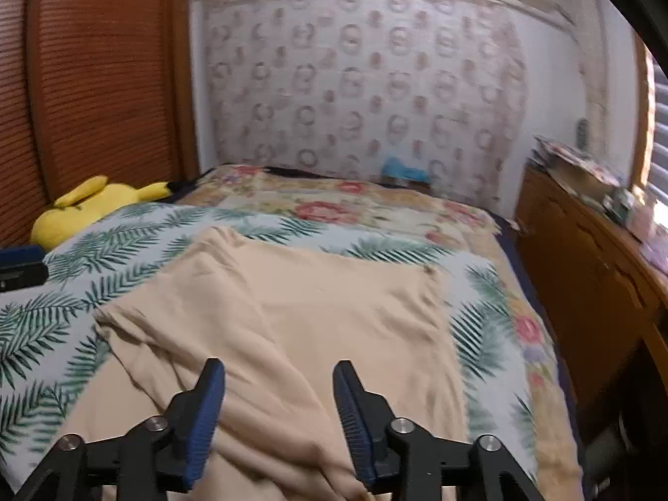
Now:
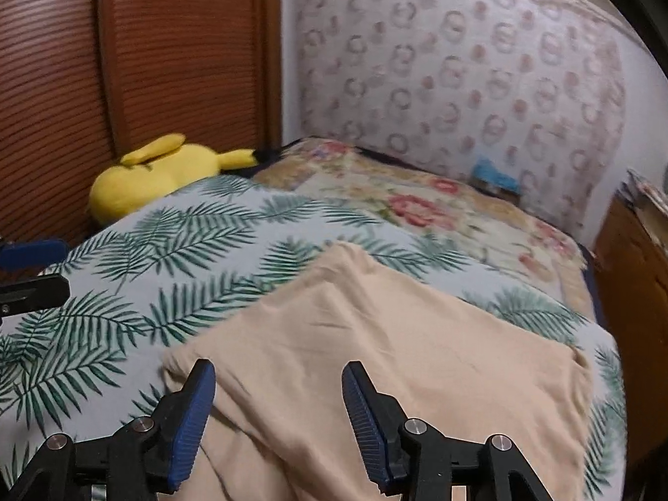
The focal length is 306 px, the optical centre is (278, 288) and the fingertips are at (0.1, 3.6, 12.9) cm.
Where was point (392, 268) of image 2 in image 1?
[259, 240]
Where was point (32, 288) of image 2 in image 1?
[22, 271]
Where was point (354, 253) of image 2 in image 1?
[223, 232]
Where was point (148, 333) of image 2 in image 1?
[85, 308]
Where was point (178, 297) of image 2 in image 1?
[104, 283]
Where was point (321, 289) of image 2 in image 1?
[198, 257]
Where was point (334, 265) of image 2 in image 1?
[205, 239]
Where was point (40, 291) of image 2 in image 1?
[27, 273]
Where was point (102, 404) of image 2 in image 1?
[54, 355]
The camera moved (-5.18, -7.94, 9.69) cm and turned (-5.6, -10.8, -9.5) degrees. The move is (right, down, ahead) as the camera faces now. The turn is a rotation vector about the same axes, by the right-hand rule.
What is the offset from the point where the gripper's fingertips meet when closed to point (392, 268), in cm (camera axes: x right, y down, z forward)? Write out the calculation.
In image 1: (259, 240)
Lens distortion: too large to triangulate
Depth by eye ≈ 29.9 cm
Right of the camera ≈ 11.8 cm
Down from the camera ≈ -2.1 cm
Offset = (right, down, depth) - fingertips = (11.8, -2.1, 29.9) - (0.1, 3.6, 12.9) = (11.7, -5.7, 17.0) cm
Between the fingers? no
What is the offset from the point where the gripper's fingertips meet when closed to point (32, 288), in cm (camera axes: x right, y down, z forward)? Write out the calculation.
In image 1: (22, 271)
Lens distortion: too large to triangulate
Depth by eye ≈ 12.5 cm
Right of the camera ≈ -13.2 cm
Down from the camera ≈ 0.0 cm
Offset = (right, down, depth) - fingertips = (-13.2, 0.0, 12.5) - (0.1, 3.6, 12.9) = (-13.3, -3.6, -0.4) cm
Between the fingers? no
